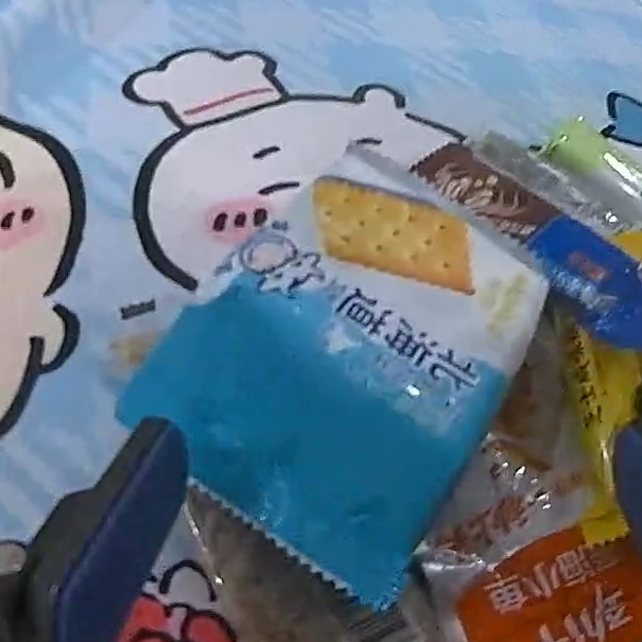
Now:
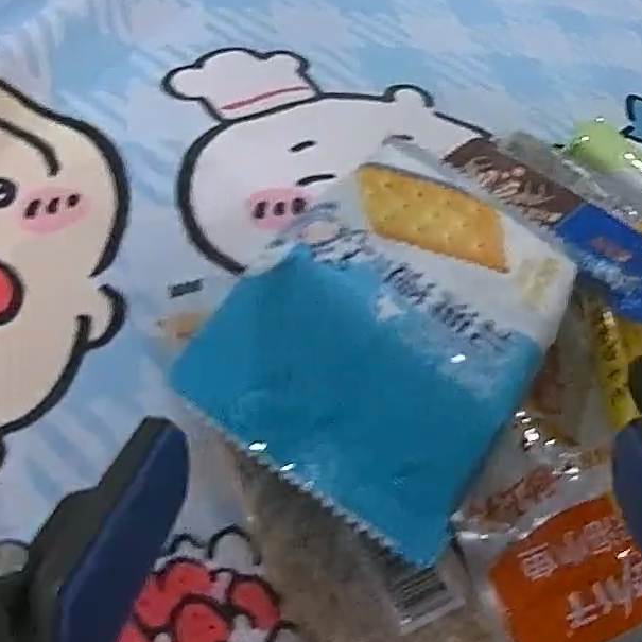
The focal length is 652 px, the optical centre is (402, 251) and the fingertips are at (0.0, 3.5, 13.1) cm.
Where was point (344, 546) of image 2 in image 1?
[299, 585]
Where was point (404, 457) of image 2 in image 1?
[360, 495]
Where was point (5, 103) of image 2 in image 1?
out of view
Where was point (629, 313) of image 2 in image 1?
[604, 335]
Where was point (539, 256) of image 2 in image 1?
[508, 274]
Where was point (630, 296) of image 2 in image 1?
[606, 317]
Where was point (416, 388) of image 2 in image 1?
[371, 424]
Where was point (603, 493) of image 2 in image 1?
[577, 521]
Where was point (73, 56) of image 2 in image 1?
[32, 61]
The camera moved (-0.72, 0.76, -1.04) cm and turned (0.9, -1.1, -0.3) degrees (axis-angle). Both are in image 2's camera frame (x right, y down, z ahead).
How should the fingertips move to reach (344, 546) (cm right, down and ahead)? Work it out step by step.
In image 1: (299, 585)
Lens distortion: too large to triangulate
Depth ≈ 14.4 cm
Right of the camera ≈ -1.4 cm
Down from the camera ≈ 7.0 cm
From the fingertips = (right, down, depth) - fingertips = (-1.4, 7.0, 14.4) - (0.0, 3.5, 13.1) = (-1.4, 3.5, 1.3) cm
Would the fingertips close on that exact spot? no
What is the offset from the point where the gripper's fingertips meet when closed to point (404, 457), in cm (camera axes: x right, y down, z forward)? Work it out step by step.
In image 1: (360, 495)
Lens distortion: too large to triangulate
Depth ≈ 13.7 cm
Right of the camera ≈ 0.1 cm
Down from the camera ≈ 4.5 cm
From the fingertips = (right, down, depth) - fingertips = (0.1, 4.5, 13.7) - (0.0, 3.5, 13.1) = (0.1, 1.0, 0.6) cm
Would the fingertips close on that exact spot? maybe
